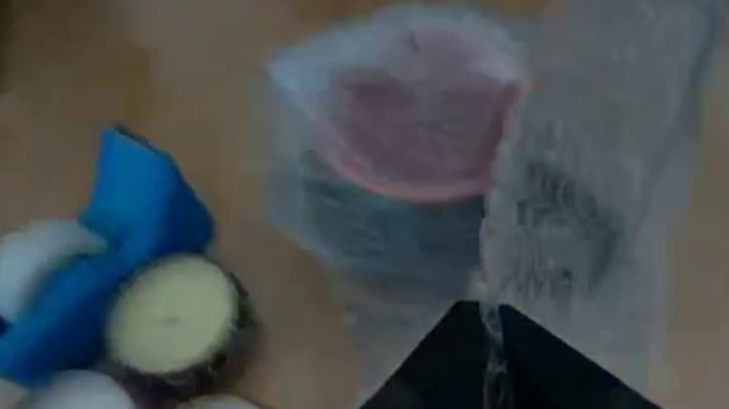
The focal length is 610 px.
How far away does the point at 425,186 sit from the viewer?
0.211m

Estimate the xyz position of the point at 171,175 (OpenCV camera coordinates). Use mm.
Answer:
(-88, -13, 291)

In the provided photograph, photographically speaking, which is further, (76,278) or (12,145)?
(12,145)

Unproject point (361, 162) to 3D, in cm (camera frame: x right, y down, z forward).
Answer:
(0.0, -1.5, 21.7)

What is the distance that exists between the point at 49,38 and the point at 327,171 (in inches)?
12.17

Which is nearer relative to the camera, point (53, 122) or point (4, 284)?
point (4, 284)

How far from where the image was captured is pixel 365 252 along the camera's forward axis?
228 mm

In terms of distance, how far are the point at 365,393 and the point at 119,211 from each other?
0.145 metres

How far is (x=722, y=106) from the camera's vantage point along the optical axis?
34.8cm

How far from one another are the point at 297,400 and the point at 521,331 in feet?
0.710

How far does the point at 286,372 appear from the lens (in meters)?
0.293

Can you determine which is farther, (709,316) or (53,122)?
(53,122)

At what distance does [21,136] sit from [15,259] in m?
0.148

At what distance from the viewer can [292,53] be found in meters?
0.235

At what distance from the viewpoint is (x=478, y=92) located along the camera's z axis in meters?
0.233

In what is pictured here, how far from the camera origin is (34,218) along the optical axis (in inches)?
14.03

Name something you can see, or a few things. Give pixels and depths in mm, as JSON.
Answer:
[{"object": "mug", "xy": [403, 143], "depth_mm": 224}]

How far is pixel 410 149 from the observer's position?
222mm
